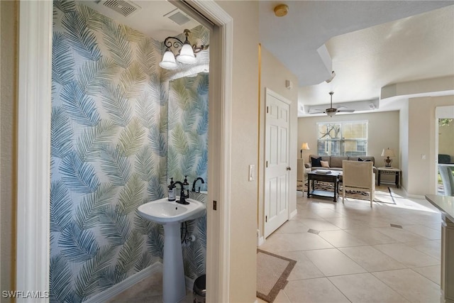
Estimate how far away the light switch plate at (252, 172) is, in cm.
149.0
